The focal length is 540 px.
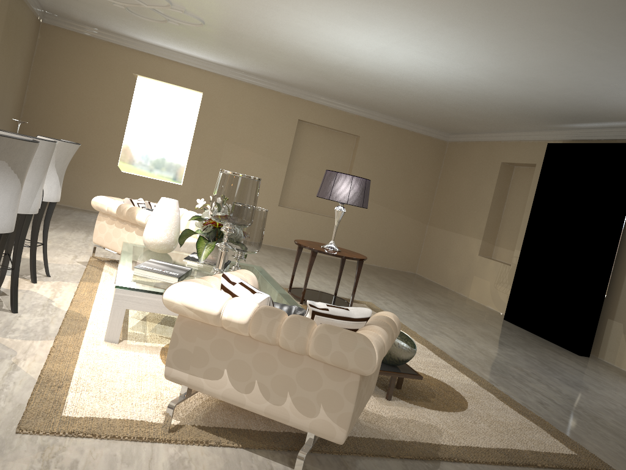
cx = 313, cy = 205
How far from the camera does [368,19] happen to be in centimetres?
418

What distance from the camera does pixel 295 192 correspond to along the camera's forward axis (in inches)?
329

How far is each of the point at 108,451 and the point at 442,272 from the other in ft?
23.0

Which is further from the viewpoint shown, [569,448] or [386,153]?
[386,153]

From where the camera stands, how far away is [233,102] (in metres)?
7.77

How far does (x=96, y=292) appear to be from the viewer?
3547mm

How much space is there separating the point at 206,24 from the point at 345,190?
237 centimetres

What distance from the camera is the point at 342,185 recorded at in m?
4.64

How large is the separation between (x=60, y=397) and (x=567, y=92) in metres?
4.64

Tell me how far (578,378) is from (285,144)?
5.05m

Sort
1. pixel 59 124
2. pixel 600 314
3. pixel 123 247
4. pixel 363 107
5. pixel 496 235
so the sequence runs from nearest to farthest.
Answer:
1. pixel 600 314
2. pixel 123 247
3. pixel 59 124
4. pixel 496 235
5. pixel 363 107

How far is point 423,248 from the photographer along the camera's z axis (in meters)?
8.93

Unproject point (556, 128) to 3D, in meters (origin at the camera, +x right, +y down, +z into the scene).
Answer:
(2.91, -0.93, 6.48)

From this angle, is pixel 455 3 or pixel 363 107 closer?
pixel 455 3

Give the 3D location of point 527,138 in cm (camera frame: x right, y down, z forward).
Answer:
(279, -88, 705)

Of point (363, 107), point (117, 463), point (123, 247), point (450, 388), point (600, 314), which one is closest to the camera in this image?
point (117, 463)

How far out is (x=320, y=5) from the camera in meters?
4.13

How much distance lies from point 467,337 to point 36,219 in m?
3.69

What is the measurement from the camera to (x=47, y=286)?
3490 mm

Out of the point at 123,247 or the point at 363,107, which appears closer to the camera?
the point at 123,247

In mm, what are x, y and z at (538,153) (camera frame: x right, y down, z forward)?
(2852, -658, 6854)

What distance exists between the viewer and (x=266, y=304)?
6.73ft

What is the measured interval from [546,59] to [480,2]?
3.53 feet
